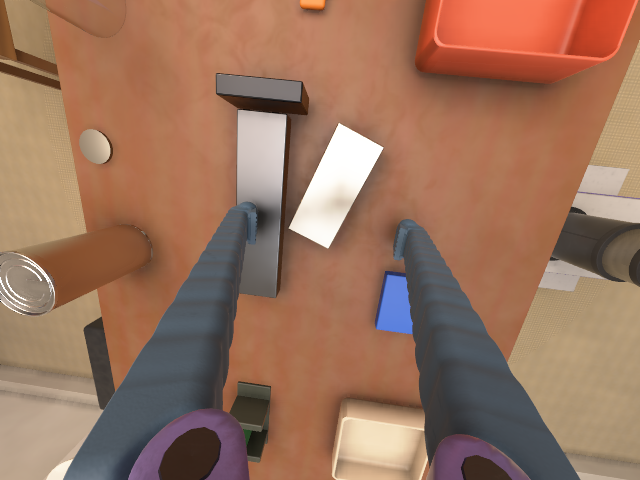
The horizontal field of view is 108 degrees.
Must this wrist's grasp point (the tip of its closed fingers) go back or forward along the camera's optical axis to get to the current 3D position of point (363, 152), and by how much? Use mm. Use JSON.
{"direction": "back", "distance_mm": 34}

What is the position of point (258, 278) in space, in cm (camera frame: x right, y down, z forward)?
(-8.6, 5.4, 32.7)

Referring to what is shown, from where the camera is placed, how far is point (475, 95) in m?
0.271

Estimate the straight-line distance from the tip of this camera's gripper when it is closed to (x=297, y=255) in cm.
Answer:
6.8

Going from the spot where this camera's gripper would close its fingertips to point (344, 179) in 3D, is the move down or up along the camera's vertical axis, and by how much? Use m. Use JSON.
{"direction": "up", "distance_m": 0.057}

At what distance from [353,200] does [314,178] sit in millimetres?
54

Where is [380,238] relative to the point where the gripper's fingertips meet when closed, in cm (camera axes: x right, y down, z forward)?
(7.6, 1.3, 2.3)

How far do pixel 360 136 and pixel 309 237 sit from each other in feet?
0.439

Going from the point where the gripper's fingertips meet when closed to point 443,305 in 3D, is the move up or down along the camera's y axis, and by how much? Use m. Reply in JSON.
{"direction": "down", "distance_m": 0.045}

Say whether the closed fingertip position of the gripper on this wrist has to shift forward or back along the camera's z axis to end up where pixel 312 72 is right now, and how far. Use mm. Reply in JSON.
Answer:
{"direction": "back", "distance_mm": 26}

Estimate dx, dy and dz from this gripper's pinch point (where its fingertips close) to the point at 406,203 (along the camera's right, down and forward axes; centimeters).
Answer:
(10.7, -3.4, 0.7)

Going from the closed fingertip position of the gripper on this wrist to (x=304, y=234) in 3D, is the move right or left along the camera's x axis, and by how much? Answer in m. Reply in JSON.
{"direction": "left", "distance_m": 0.028}

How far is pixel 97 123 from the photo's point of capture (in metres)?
0.311

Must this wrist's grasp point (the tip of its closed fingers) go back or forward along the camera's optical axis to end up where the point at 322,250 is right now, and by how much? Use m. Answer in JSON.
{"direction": "forward", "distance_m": 0.034}

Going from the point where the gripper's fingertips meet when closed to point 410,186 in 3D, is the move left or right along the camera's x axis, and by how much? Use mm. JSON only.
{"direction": "right", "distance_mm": 109}

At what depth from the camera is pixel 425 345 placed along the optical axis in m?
0.103

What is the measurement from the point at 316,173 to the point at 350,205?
0.056 m

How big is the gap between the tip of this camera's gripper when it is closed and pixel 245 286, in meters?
0.143

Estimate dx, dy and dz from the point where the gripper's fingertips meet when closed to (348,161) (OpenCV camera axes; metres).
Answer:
(0.025, -0.077, -0.030)

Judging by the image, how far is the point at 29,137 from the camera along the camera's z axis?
43.83 inches
